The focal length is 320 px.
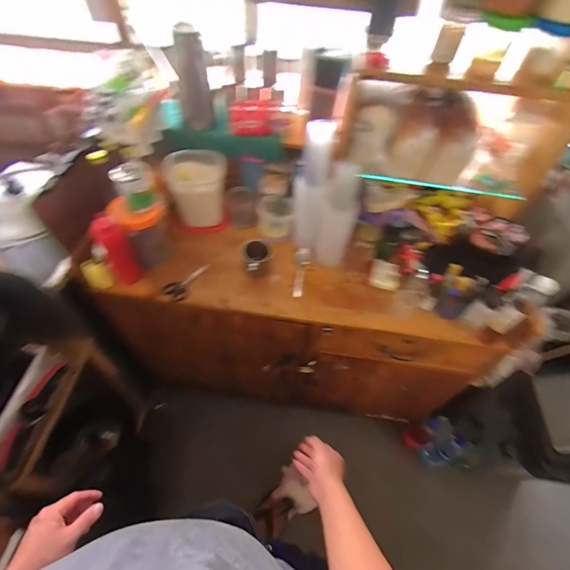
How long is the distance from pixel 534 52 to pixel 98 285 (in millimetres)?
1124

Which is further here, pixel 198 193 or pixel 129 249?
pixel 198 193

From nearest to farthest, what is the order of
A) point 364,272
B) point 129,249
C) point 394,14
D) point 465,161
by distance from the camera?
point 394,14 → point 465,161 → point 129,249 → point 364,272

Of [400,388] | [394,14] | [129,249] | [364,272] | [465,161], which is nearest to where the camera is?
[394,14]

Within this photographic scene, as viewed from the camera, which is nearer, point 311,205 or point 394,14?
point 394,14

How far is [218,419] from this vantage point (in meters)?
1.093

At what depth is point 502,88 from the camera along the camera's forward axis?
27.00 inches

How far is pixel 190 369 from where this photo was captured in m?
1.097

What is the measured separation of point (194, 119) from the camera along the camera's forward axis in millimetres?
1020

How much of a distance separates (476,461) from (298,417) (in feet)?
2.223

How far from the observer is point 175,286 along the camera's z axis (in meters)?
0.918

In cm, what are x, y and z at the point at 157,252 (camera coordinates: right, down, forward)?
(-35.1, -9.1, 89.5)

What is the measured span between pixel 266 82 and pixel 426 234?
67.2 centimetres

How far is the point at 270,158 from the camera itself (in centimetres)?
106.1

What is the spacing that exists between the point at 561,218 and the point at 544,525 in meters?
1.409

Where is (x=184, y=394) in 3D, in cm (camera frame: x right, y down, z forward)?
(-35.7, 39.1, 115.4)

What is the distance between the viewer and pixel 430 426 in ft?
4.366

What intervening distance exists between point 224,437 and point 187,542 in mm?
755

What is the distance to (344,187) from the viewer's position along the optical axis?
818 millimetres

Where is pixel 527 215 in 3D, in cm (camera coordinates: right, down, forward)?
(63.1, -18.1, 84.5)

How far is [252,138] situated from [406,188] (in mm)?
492

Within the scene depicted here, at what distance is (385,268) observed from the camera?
956 mm

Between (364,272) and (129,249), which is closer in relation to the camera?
(129,249)
